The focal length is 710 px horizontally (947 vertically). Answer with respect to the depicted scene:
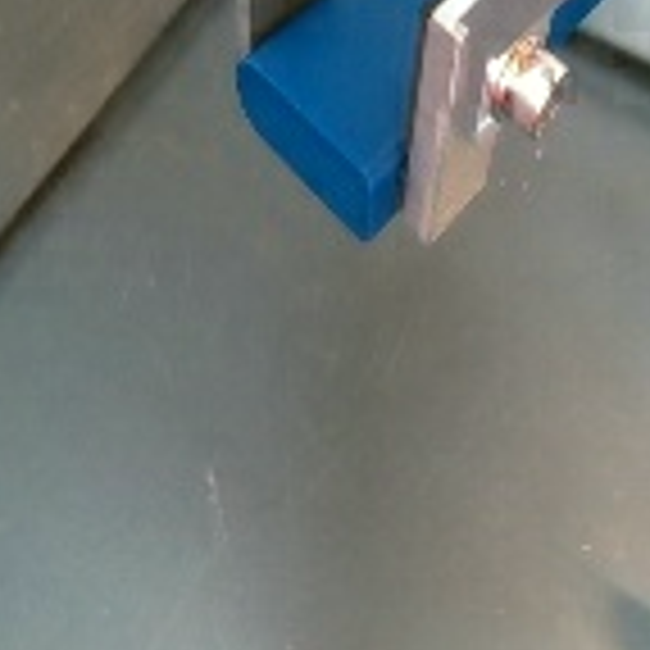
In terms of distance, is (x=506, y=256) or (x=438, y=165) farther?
(x=506, y=256)

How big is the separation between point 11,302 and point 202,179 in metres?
0.07

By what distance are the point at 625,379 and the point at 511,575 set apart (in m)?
0.06

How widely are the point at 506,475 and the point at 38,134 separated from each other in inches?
6.36

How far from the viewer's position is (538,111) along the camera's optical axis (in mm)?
109

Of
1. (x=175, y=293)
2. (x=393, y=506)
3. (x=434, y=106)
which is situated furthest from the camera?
(x=175, y=293)

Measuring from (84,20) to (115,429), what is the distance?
0.10 m

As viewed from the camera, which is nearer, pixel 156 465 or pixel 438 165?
pixel 438 165

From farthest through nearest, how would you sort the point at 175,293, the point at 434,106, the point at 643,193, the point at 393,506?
the point at 643,193 → the point at 175,293 → the point at 393,506 → the point at 434,106

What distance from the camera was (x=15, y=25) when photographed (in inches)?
8.43

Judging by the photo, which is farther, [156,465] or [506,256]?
[506,256]

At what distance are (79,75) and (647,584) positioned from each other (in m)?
0.20

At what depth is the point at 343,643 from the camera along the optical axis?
0.18 metres

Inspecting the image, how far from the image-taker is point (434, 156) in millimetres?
122

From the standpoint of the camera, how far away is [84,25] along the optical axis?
0.23m

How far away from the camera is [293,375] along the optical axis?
0.685ft

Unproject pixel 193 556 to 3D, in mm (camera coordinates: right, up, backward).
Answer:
(-34, -45, -188)

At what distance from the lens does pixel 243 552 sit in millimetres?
189

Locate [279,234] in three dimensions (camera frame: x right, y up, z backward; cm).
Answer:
(-1.5, 2.2, -22.8)

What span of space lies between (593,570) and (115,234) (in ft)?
0.52

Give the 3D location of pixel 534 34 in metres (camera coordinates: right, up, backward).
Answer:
(0.034, 0.036, -0.114)

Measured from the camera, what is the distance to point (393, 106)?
0.14 metres

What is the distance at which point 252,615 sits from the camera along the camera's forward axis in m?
0.18
